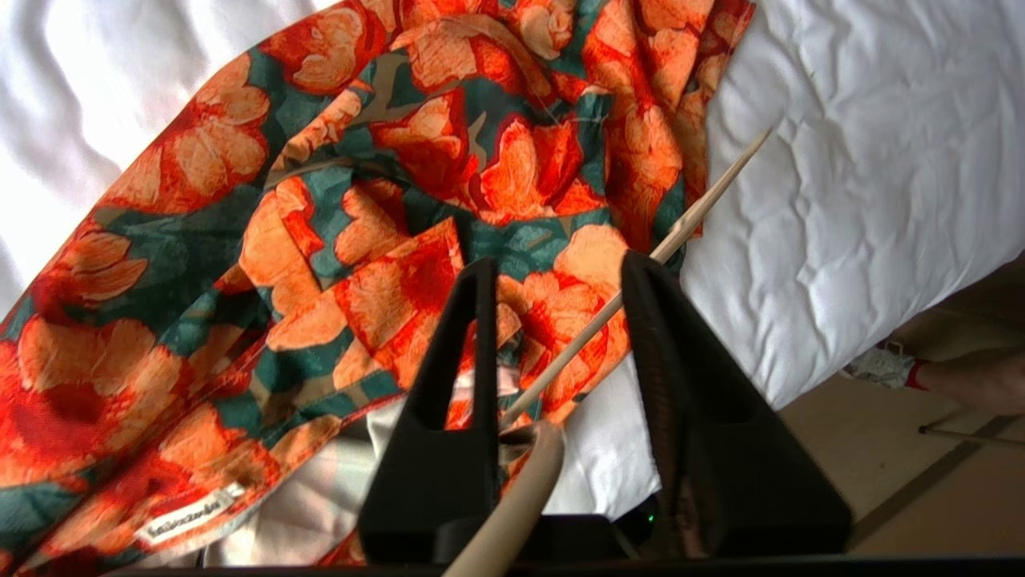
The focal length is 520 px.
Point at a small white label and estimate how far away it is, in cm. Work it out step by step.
Position in the image: (181, 516)
Opposite edges: (141, 539), (243, 491)
Size in the image = √((243 − 141)² + (539 − 491)²) = 113 px
Actual size ≈ 5.7 cm
Depth = focal length × actual size / size in the image = 520 × 5.7 / 113 = 26.2 cm
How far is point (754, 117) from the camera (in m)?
0.403
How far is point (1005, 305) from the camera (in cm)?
132.4
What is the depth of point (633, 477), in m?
0.437
